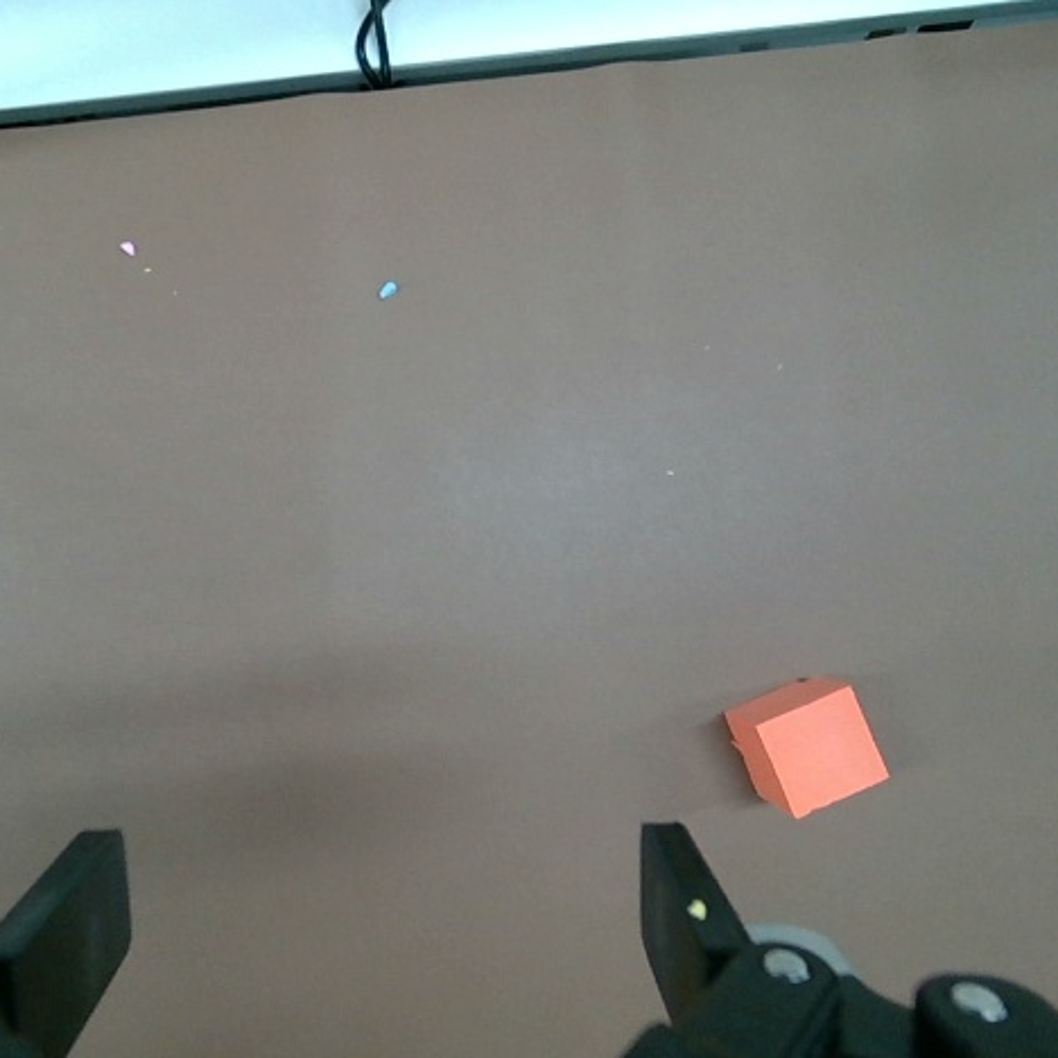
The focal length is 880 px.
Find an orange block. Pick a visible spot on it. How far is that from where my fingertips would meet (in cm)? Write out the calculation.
Where the fingertips would meet: at (386, 837), depth ≈ 16.4 cm
Orange block: at (803, 735), depth ≈ 50.7 cm
Forward = object depth - fingertip depth = 50.7 - 16.4 = 34.3 cm
Right of the fingertips ≈ 22.0 cm
Down from the fingertips ≈ 6.6 cm
Straight-line distance = sqrt(forward^2 + right^2 + down^2) = sqrt(34.3^2 + 22.0^2 + 6.6^2) = 41.3 cm
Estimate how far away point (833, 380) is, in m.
0.579
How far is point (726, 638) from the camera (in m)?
0.570
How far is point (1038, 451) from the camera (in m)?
0.576
